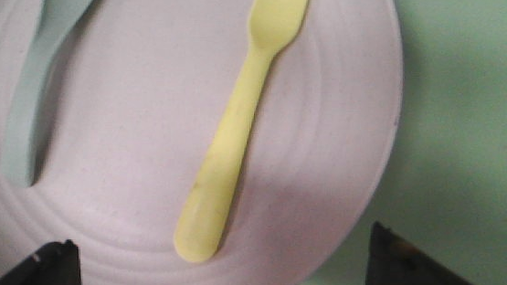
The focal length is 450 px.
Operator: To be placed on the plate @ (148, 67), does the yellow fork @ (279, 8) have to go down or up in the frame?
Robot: down
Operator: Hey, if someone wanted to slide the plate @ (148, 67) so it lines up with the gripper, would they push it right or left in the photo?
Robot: right
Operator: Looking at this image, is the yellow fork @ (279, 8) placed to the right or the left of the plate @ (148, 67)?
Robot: right
